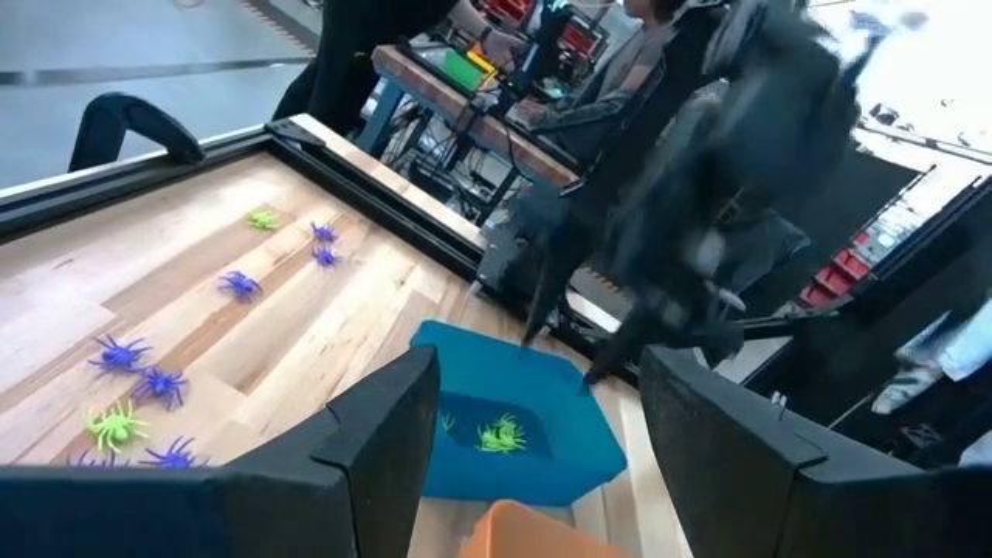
**Would it be wrong to say the purple spider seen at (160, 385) is in the right half of the picture?**
yes

**Sorting the purple spider and the bright green spider trinket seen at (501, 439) by pixel x in descending order, which comes first, the bright green spider trinket or the purple spider?**
the bright green spider trinket

